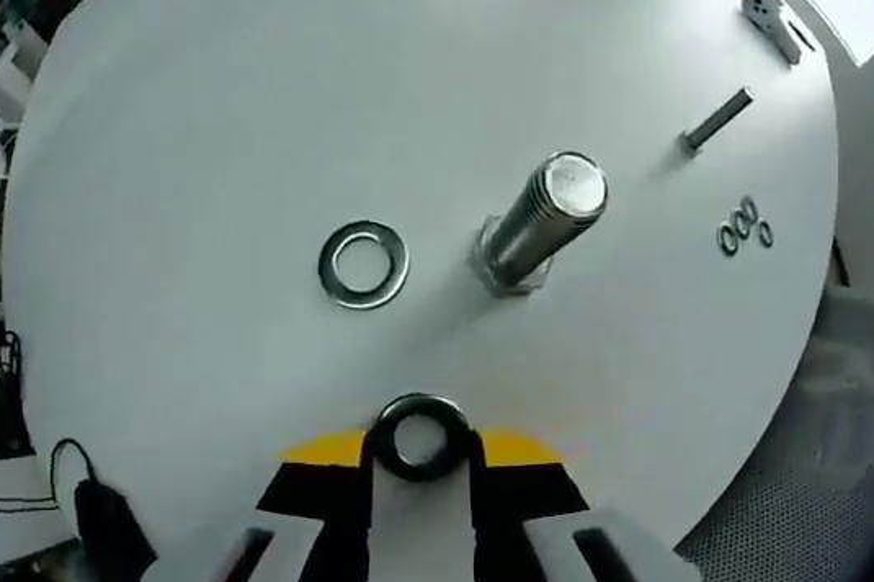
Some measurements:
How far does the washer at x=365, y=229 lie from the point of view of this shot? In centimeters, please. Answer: about 13.9 centimeters
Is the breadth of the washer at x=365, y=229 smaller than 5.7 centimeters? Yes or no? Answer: yes
